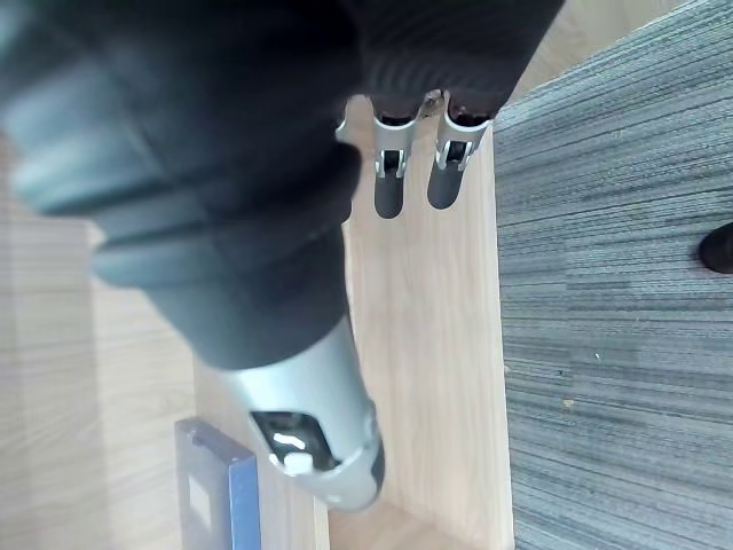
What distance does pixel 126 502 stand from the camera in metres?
0.534

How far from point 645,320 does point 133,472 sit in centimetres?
82.5

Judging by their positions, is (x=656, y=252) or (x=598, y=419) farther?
(x=598, y=419)

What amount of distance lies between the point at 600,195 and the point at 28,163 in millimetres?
687

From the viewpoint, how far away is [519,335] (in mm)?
662

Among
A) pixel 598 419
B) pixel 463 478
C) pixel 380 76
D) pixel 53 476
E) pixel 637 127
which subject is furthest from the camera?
pixel 463 478

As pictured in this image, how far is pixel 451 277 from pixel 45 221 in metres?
0.651

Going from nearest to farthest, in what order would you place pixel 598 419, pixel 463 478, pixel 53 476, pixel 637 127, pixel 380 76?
pixel 380 76
pixel 53 476
pixel 637 127
pixel 598 419
pixel 463 478

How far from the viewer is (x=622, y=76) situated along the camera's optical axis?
1.730 feet

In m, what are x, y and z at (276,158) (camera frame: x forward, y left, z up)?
(0.046, 0.011, 0.017)

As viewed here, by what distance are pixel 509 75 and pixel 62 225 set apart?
593 millimetres

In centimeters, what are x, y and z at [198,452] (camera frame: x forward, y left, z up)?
(49.9, 22.7, -23.5)

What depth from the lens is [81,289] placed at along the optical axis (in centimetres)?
49.8

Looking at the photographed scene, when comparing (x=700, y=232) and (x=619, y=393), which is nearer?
(x=700, y=232)

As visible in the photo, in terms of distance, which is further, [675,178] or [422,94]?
[675,178]

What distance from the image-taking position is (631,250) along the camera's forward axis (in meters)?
0.532

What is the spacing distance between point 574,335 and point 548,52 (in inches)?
17.56

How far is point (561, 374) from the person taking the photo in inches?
24.12

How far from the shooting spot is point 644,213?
1.700 feet

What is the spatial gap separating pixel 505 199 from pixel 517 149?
9.3 cm

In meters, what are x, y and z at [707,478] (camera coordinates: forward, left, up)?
(0.477, -0.499, -0.269)

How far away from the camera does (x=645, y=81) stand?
50.7 centimetres

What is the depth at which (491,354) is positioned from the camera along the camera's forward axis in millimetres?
655
